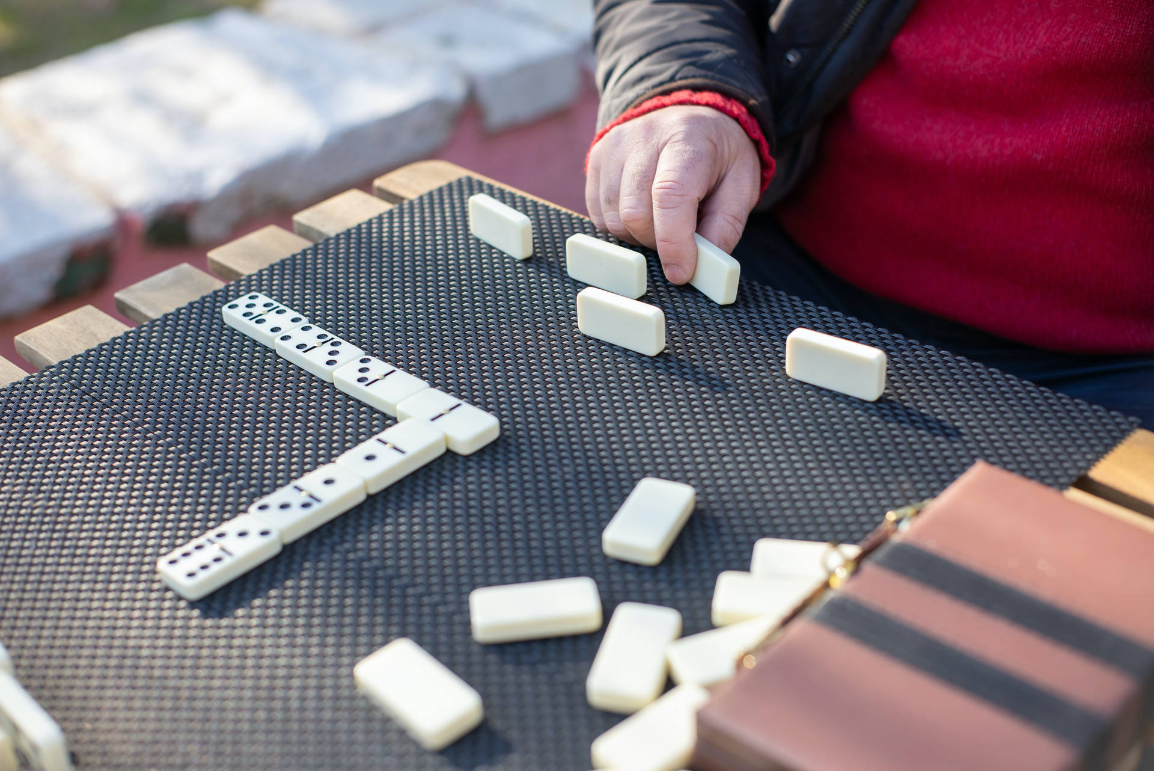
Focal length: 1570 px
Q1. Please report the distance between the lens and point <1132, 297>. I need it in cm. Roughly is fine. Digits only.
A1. 76

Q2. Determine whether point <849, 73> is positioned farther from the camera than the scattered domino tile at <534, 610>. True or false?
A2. True.

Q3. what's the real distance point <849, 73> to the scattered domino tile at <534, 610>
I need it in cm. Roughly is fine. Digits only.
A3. 38

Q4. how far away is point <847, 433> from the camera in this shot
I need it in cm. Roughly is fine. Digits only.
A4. 63

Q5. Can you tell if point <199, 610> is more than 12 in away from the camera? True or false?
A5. True.

